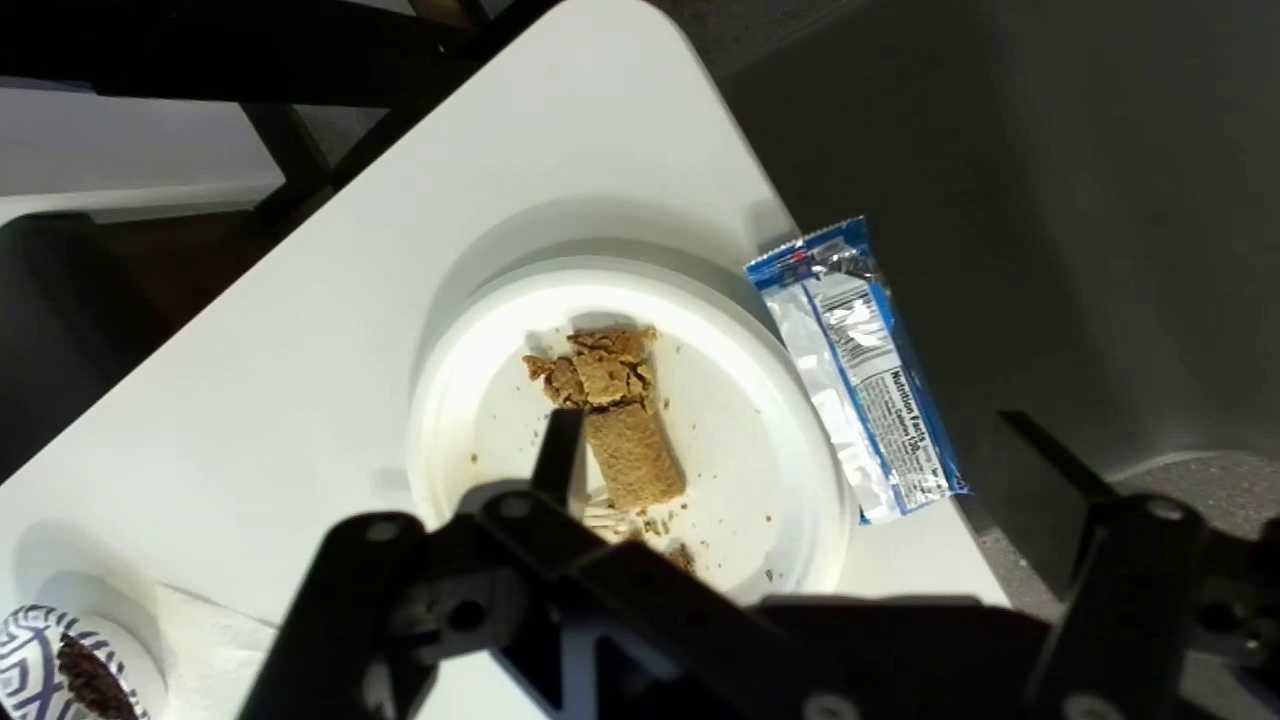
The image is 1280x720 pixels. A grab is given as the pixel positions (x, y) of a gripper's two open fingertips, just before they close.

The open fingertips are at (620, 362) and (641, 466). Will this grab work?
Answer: No

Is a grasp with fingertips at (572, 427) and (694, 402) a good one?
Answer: Yes

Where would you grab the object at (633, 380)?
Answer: [[582, 423], [682, 405]]

